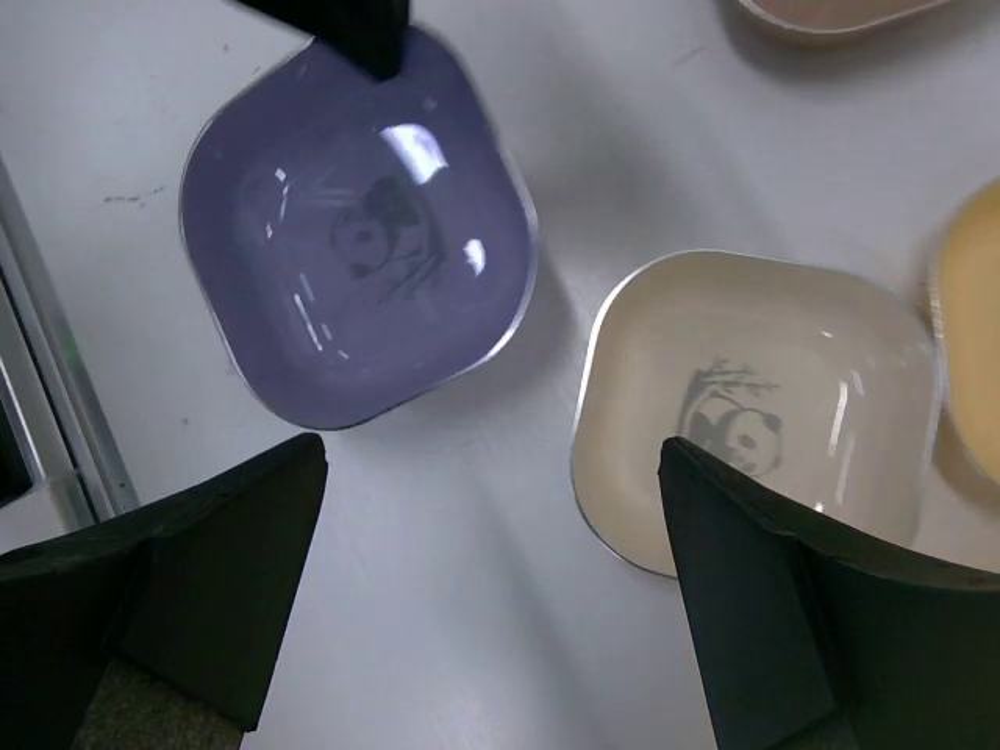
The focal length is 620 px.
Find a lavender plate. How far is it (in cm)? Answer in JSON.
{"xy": [360, 217], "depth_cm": 27.8}
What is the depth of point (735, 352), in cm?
29.5
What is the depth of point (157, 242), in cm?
35.5
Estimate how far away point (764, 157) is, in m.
0.30
